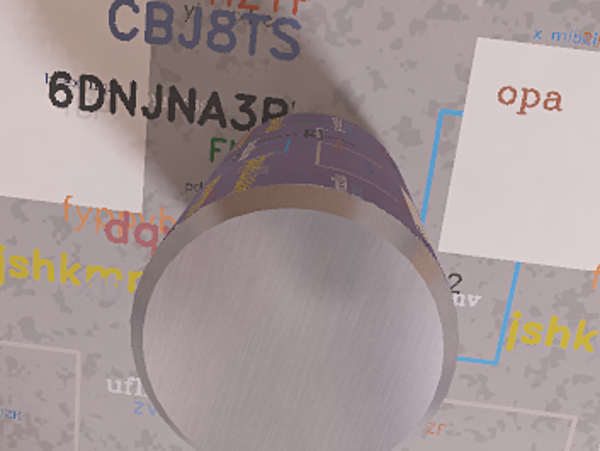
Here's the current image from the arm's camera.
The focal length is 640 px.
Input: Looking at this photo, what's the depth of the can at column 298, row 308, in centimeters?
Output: approximately 13.9cm
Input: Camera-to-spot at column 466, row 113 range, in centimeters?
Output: approximately 23.3cm
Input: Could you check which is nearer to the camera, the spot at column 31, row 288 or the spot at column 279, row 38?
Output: the spot at column 279, row 38
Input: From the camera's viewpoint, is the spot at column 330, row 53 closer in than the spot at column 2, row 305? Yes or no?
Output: yes
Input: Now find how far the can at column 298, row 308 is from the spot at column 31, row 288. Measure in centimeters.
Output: approximately 16.5cm
